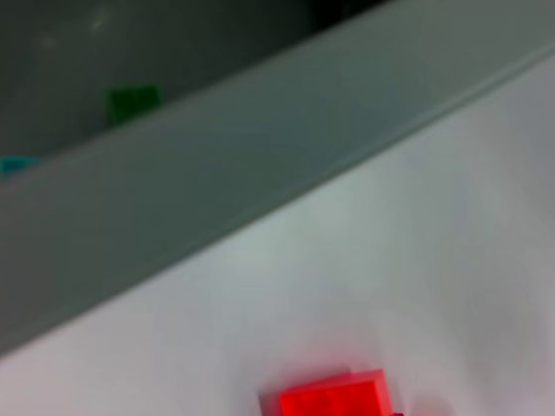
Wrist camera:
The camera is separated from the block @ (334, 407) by 19.7 centimetres.
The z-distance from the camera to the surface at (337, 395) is 19.8 centimetres.
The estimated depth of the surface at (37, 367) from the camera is 18.3 centimetres.
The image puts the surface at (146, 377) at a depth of 19.2 centimetres.
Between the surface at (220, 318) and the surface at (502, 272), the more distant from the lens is the surface at (502, 272).
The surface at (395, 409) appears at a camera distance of 21.3 centimetres.
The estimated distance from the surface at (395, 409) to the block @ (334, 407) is 2.8 centimetres.
